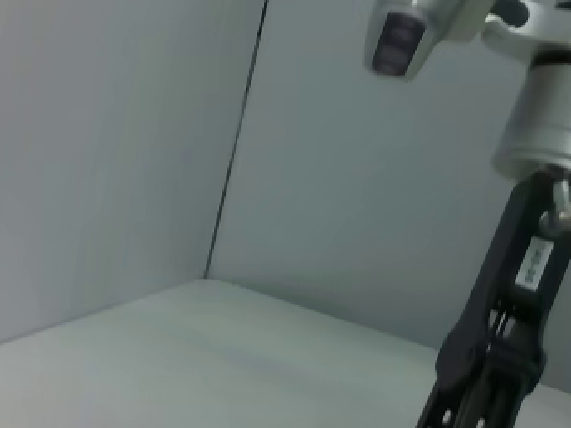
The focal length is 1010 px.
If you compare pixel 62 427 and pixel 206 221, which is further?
pixel 206 221

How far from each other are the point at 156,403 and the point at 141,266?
215 mm

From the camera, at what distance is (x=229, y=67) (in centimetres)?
84.5

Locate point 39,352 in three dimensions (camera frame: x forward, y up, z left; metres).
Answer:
(0.626, -0.087, 0.155)

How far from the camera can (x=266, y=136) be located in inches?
35.13

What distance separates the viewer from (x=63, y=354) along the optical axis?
0.631 meters

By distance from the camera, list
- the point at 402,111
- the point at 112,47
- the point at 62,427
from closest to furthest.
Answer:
the point at 62,427
the point at 112,47
the point at 402,111

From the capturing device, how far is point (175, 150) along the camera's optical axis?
792 millimetres

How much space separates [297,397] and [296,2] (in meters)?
0.375

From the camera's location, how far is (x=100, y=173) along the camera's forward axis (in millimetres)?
694

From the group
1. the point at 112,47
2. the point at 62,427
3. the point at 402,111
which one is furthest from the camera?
the point at 402,111

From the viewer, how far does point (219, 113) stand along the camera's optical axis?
2.789ft

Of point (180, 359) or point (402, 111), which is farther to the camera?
point (402, 111)

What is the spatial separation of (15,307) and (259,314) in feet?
0.750

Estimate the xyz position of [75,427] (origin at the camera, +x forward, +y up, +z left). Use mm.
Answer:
(531, -114, 112)

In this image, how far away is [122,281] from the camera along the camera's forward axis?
762 millimetres

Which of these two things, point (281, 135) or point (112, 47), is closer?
point (112, 47)

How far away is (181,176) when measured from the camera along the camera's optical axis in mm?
812

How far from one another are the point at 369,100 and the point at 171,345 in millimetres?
297

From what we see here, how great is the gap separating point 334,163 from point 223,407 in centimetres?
32.9

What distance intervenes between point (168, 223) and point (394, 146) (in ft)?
0.668

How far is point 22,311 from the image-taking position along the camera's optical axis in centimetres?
64.7

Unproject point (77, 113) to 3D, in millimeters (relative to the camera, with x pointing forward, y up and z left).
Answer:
(651, 65, 135)
